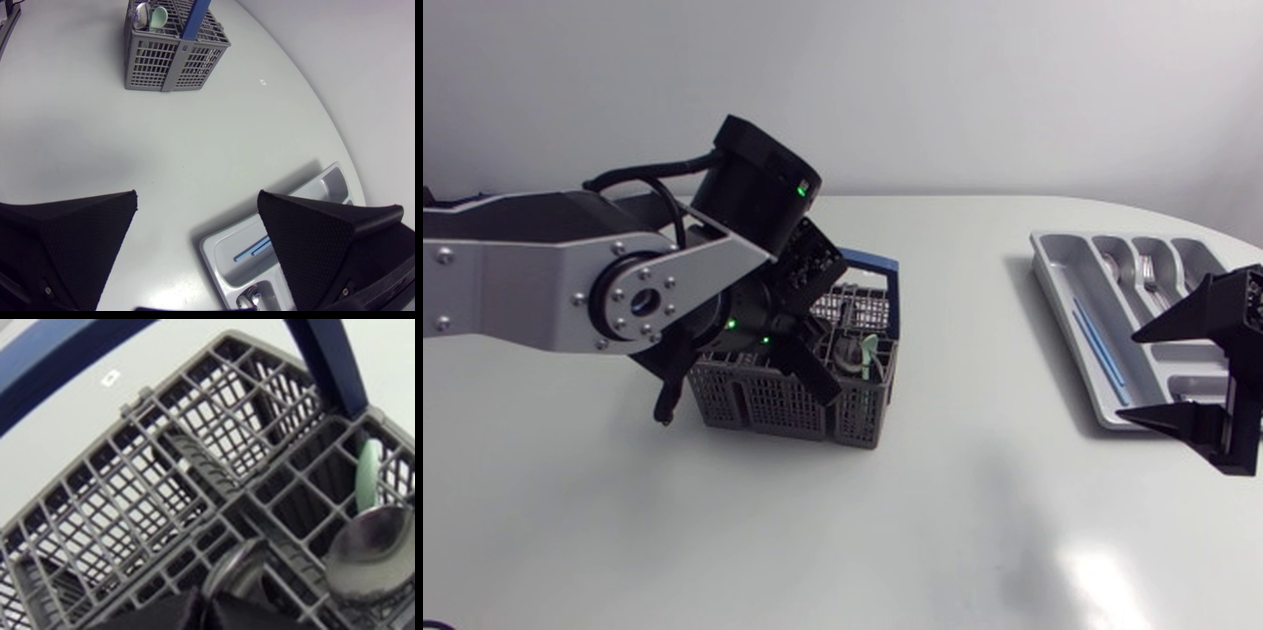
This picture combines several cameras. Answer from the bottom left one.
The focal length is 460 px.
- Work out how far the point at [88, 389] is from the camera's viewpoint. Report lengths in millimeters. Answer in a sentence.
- In this image, the depth of the point at [88, 389] is roughly 427 mm.
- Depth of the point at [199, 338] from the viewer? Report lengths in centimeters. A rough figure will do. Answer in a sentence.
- The point at [199, 338] appears at a camera distance of 40 cm.
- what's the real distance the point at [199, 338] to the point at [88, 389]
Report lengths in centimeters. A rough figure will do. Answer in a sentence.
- Going straight from the point at [199, 338] to the point at [88, 389] covers 12 cm.
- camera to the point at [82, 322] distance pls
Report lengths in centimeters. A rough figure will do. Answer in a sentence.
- The distance from the camera to the point at [82, 322] is 9 cm.
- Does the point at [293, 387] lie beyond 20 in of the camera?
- no
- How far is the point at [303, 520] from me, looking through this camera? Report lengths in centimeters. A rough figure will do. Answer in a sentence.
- In camera coordinates, the point at [303, 520] has a depth of 17 cm.
